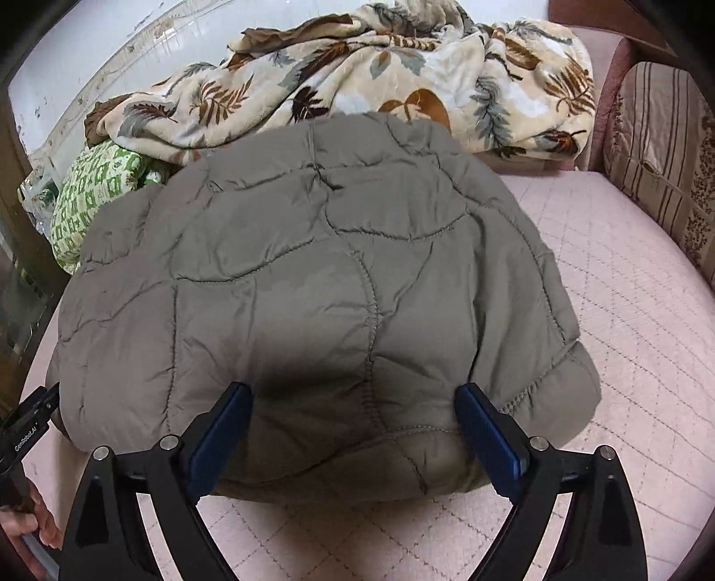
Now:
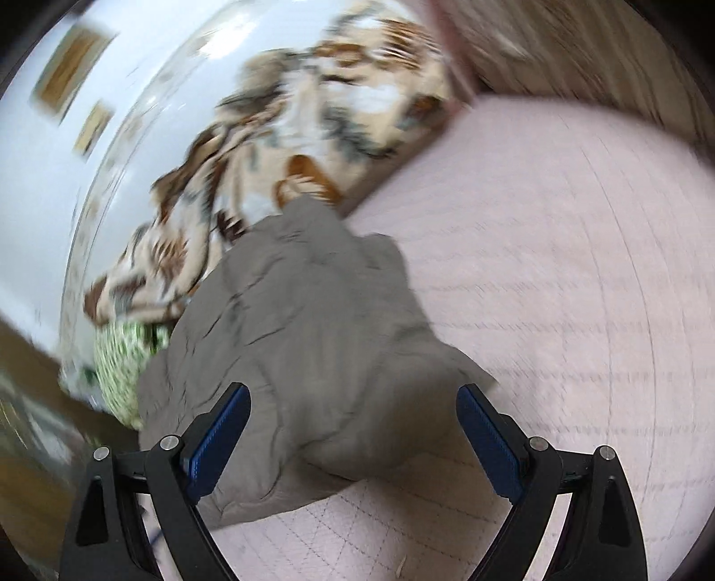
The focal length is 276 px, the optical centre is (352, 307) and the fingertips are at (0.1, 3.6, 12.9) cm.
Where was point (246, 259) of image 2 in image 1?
[349, 138]
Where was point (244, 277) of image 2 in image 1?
[339, 153]
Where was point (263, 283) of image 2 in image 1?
[370, 173]
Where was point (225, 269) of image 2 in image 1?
[311, 132]
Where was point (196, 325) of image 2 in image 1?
[230, 172]
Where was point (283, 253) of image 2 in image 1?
[409, 159]
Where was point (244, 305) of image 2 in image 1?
[330, 182]
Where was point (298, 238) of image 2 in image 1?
[431, 157]
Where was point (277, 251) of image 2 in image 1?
[398, 154]
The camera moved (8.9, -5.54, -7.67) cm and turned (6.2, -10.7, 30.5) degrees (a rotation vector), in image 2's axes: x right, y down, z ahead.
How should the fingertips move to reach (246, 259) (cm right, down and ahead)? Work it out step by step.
In image 1: (349, 138)
Lens distortion: large, but it has little effect on this depth
Without the rotation = (349, 138) rotated by (-6.2, 10.7, -30.5) degrees = (324, 187)
Disparity in x = 324 - 246 = 78 px
Pixels from centre = 324 - 352 = -28 px
Depth = (focal length · move right - pixels from centre · move ahead) / disparity = (276 · 8.9 - (-28) · (-7.67)) / 78 = (2456.4 - 214.76) / 78 = 2241.64 / 78 = 28.7 cm
Right of the camera ≈ -11.8 cm
Down from the camera ≈ -5.3 cm
Offset = (right, down, depth) - fingertips = (-11.8, -5.3, 28.7) - (0.1, 3.6, 12.9) = (-11.9, -8.9, 15.8) cm
Would the fingertips close on that exact spot? no
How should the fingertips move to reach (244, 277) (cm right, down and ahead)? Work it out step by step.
In image 1: (339, 153)
Lens distortion: large, but it has little effect on this depth
Without the rotation = (339, 153) rotated by (-6.2, 10.7, -30.5) degrees = (323, 204)
Disparity in x = 323 - 244 = 79 px
Pixels from centre = 323 - 352 = -29 px
Depth = (focal length · move right - pixels from centre · move ahead) / disparity = (276 · 8.9 - (-29) · (-7.67)) / 79 = (2456.4 - 222.43) / 79 = 2233.97 / 79 = 28.3 cm
Right of the camera ≈ -11.9 cm
Down from the camera ≈ -3.3 cm
Offset = (right, down, depth) - fingertips = (-11.9, -3.3, 28.3) - (0.1, 3.6, 12.9) = (-12.0, -6.9, 15.4) cm
Would the fingertips close on that exact spot? no
